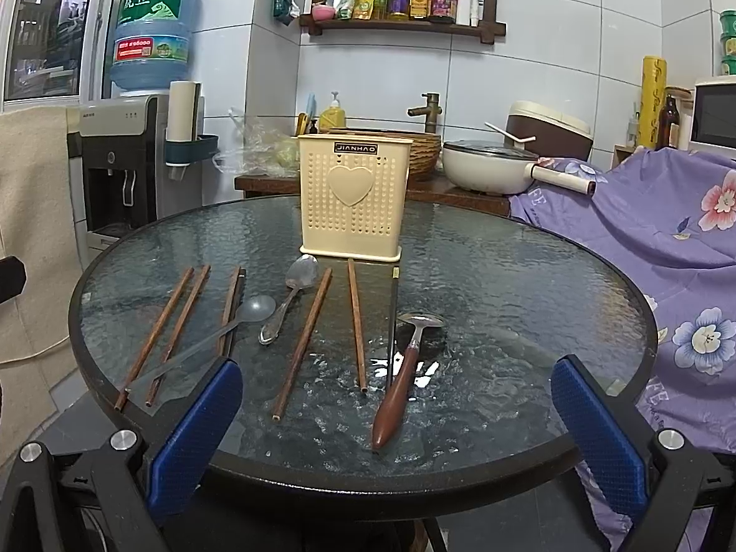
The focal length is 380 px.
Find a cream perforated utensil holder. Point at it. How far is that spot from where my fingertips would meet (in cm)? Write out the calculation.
Where the fingertips would meet: at (397, 353), depth ≈ 12.9 cm
Cream perforated utensil holder: at (354, 178), depth ≈ 46.9 cm
Forward = object depth - fingertip depth = 46.9 - 12.9 = 34.0 cm
Right of the fingertips ≈ -5.0 cm
Down from the fingertips ≈ -12.2 cm
Total distance = √(forward² + right² + down²) = √(34.0² + (-5.0)² + (-12.2)²) = 36.5 cm
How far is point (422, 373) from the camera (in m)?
0.283
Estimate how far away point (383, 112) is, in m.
1.412
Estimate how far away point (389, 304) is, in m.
0.390
